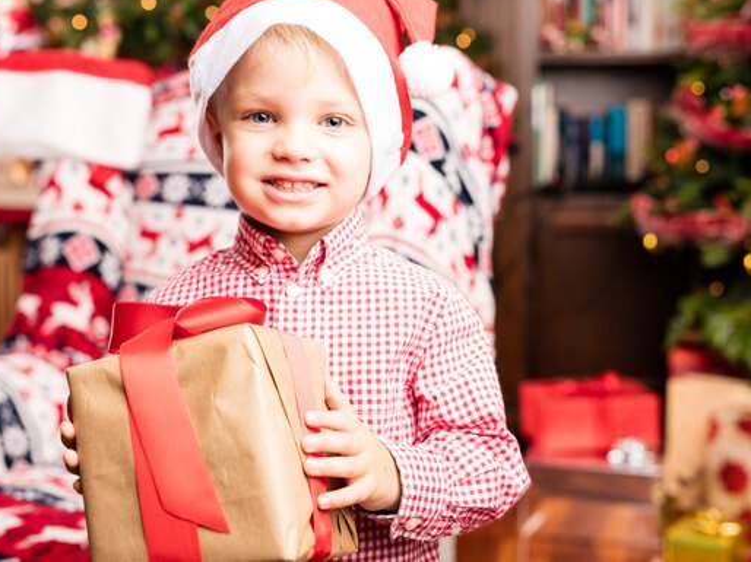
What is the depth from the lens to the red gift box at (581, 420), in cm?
293.4
